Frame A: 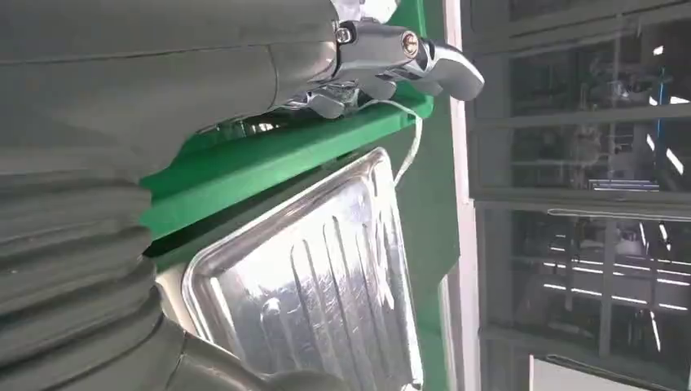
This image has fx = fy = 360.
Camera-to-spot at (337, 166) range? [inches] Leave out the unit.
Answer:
12.7
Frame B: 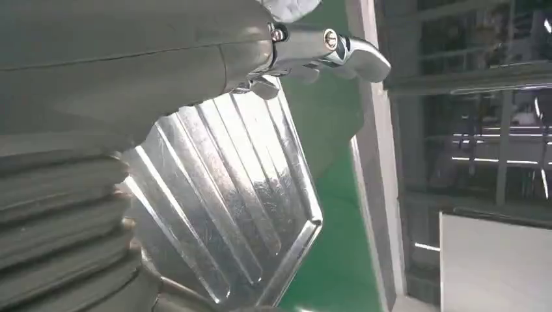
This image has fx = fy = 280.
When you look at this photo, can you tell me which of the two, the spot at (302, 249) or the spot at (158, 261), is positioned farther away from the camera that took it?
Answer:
spot at (302, 249)
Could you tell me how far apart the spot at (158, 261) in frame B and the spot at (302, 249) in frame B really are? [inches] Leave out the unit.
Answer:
11.3
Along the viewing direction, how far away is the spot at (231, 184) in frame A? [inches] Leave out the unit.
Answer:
7.4
